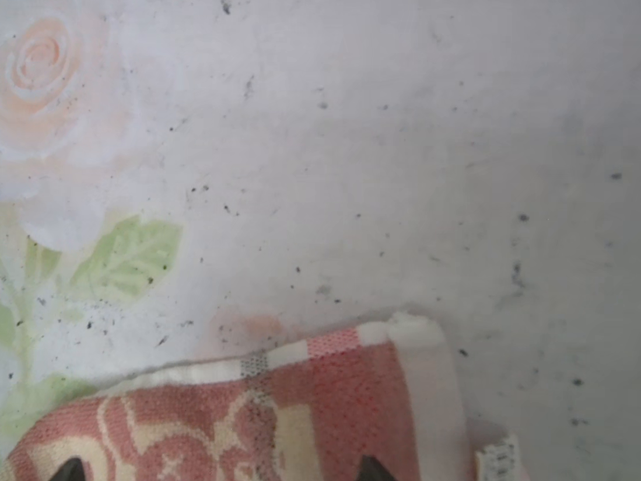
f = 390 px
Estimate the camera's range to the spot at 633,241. 0.127 metres
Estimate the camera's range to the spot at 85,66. 0.145 metres
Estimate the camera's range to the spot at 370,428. 0.123 metres
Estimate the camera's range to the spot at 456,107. 0.133 metres
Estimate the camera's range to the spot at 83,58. 0.146 metres
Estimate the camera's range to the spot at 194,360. 0.136 metres
